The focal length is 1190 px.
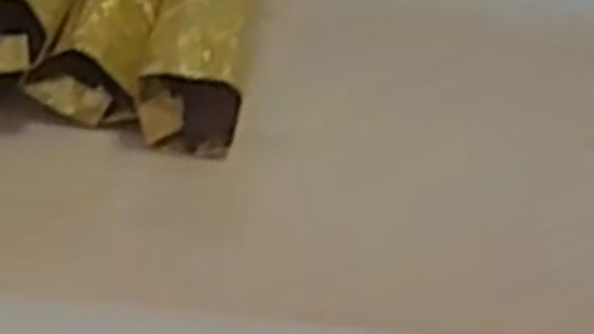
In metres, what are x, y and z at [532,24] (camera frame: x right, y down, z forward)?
(0.083, -0.051, 0.427)

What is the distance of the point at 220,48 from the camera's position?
33.5cm

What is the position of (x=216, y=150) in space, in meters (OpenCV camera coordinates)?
(-0.024, -0.005, 0.345)

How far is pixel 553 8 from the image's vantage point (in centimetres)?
43.2

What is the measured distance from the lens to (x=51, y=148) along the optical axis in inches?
13.55

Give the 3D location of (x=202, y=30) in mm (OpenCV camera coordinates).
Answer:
(-27, -39, 338)

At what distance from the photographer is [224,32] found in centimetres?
34.0

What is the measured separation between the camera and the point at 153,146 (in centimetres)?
34.7

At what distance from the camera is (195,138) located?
13.74 inches

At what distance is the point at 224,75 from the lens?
1.076ft

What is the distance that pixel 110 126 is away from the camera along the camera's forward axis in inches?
13.78

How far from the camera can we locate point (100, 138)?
34.8cm
